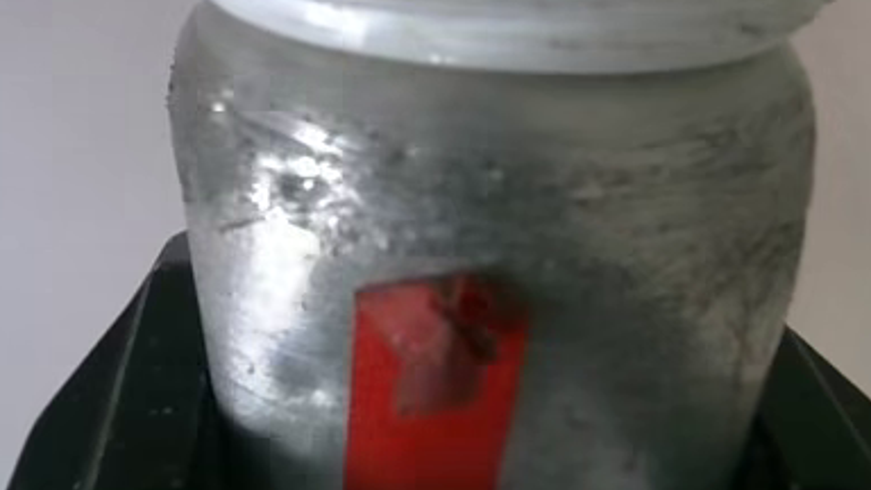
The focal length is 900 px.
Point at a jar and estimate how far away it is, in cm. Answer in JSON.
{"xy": [491, 82], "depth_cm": 5.3}
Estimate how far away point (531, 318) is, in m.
0.055
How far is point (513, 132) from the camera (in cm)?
5.3
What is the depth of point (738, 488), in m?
0.067
